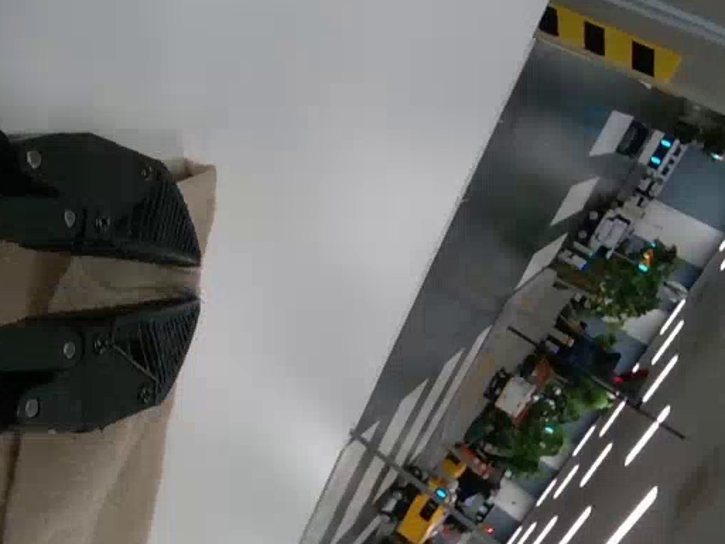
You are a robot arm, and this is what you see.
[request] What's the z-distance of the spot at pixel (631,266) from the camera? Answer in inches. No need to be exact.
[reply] 360 inches.
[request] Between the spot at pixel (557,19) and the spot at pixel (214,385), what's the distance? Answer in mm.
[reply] 2043 millimetres.
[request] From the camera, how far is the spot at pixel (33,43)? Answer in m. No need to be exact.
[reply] 0.22 metres.
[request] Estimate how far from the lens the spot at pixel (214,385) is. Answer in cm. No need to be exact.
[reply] 46 centimetres.
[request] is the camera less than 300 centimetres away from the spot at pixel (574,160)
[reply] No.
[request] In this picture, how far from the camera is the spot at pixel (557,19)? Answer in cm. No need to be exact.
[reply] 202 centimetres.
